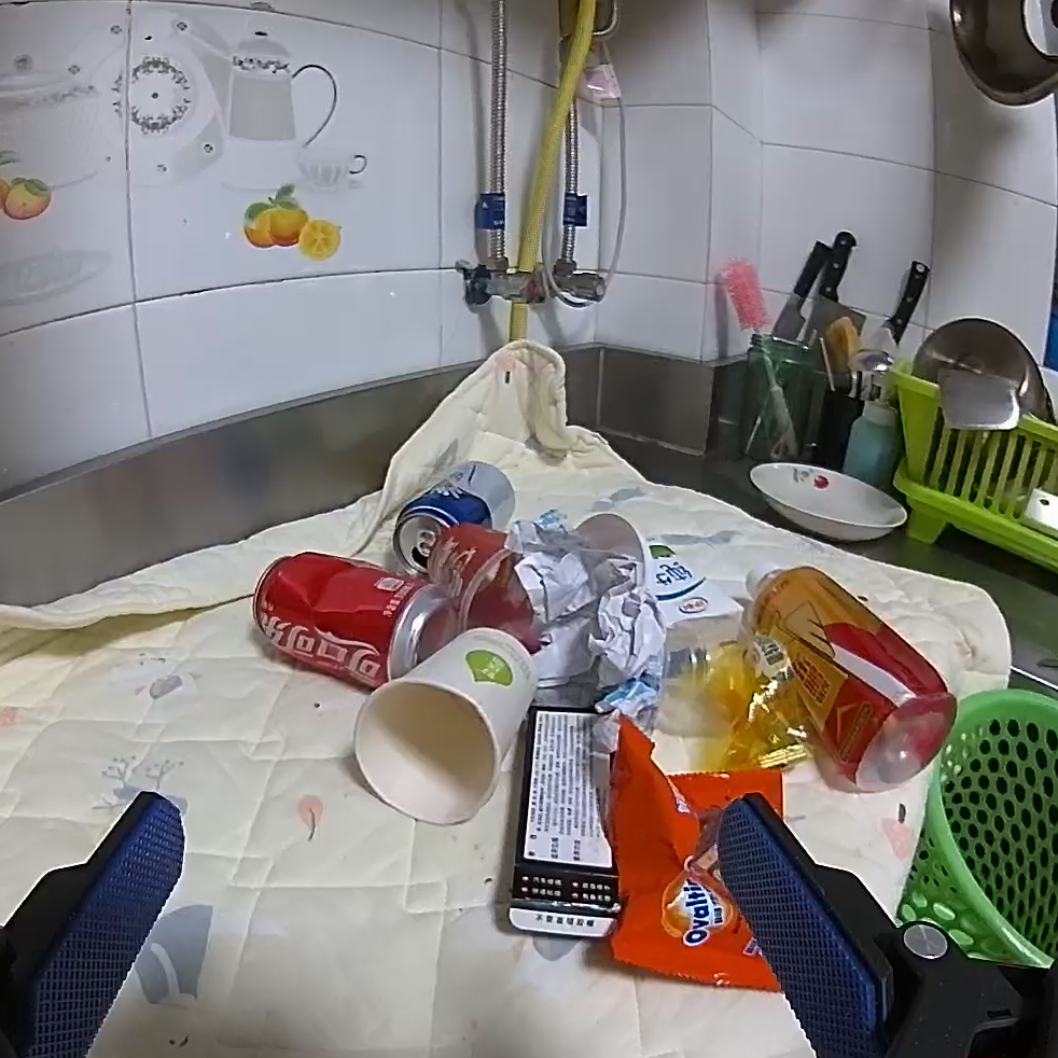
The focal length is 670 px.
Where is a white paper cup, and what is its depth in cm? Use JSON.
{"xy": [435, 735], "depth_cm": 29.5}
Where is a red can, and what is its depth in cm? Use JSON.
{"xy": [346, 618], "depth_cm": 35.1}
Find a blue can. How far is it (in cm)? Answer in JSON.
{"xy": [477, 491], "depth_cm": 50.1}
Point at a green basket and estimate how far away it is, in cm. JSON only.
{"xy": [969, 482], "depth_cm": 53.7}
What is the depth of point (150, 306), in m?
0.413
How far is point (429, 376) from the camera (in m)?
0.631
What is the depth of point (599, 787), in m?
0.289
